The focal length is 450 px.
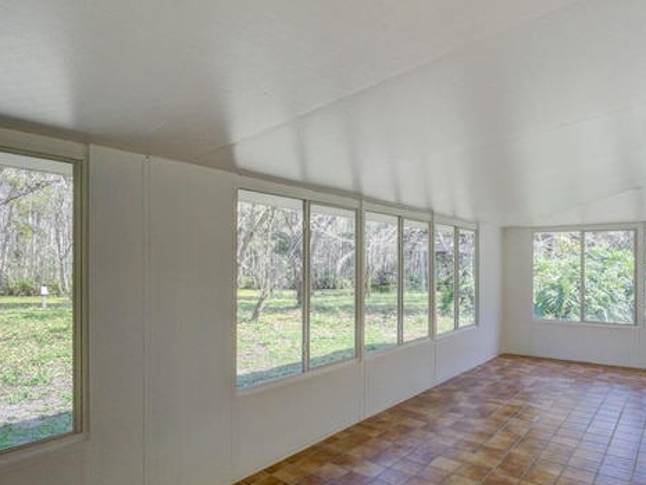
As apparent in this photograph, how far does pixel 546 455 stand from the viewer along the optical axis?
357cm

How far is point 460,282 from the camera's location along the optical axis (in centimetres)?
659

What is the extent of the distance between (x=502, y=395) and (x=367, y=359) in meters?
1.96

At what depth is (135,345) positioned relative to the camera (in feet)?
8.77

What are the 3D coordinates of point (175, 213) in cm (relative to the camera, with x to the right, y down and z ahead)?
(-91, -18, 290)

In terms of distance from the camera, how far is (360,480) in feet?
10.6

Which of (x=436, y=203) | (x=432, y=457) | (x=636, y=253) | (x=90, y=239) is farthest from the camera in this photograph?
(x=636, y=253)

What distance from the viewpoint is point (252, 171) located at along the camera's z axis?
3320mm

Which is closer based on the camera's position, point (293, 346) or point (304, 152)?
point (304, 152)

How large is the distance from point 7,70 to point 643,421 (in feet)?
18.4

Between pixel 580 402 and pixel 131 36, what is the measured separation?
18.2 ft

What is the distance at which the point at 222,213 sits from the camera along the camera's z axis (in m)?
3.19

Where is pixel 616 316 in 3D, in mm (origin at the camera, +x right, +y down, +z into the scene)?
(4642, 1167, 6827)

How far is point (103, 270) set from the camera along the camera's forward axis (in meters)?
2.55

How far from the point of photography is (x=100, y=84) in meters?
1.80

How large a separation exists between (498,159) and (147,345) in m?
2.82

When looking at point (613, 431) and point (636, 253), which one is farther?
point (636, 253)

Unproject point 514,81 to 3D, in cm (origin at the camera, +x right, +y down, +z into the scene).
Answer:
(91, -76, 209)

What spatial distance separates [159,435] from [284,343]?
4.09ft

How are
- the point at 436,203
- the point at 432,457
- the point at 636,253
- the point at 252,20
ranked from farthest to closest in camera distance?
the point at 636,253, the point at 436,203, the point at 432,457, the point at 252,20

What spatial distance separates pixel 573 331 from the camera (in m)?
7.14

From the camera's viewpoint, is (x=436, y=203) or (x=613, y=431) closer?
(x=613, y=431)

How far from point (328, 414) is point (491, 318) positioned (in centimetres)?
431
